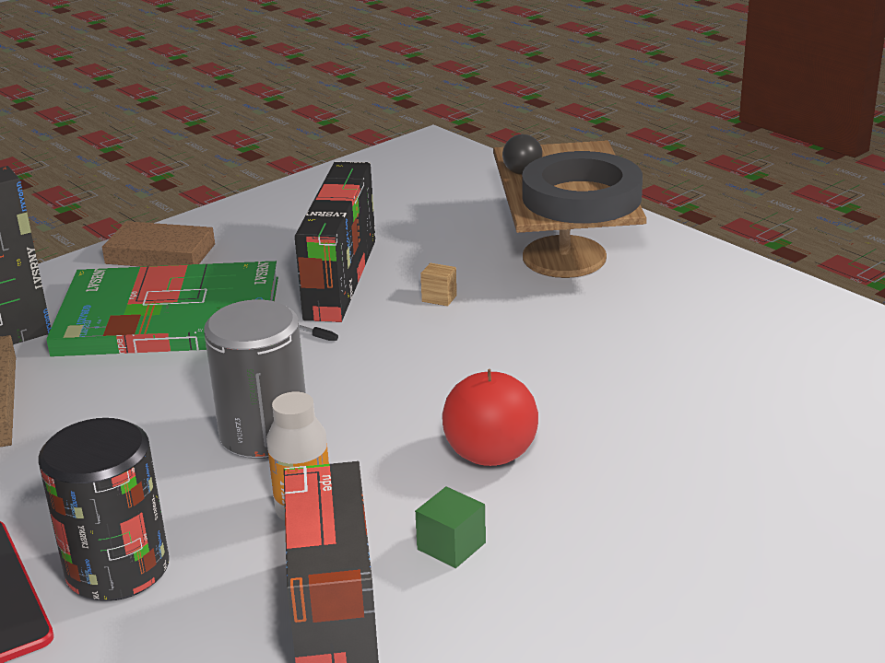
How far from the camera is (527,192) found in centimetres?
125.7

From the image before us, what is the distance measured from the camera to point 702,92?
4.368 m

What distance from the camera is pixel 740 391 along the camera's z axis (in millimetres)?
1141

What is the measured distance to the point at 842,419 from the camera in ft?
3.611

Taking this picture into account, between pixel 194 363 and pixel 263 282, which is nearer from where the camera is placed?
pixel 194 363

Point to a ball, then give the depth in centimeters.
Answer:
(521, 152), 130.7 centimeters

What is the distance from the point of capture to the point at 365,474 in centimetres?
105.7

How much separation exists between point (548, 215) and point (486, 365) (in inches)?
6.23

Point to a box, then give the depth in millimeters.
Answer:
(336, 241), 1225 millimeters

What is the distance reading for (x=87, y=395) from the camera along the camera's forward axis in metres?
1.170

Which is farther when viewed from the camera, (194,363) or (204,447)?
(194,363)

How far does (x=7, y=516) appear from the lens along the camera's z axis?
1.026 meters

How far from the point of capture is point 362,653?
0.853 meters

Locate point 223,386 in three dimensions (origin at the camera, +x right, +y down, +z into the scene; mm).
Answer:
(-171, 43, 1049)

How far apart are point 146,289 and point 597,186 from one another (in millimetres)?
448

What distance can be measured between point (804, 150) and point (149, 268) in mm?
2964

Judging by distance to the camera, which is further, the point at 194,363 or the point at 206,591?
the point at 194,363

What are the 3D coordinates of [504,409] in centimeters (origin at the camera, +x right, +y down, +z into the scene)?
(4.7, 5.9, 102.2)

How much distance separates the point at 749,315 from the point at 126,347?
0.577 metres
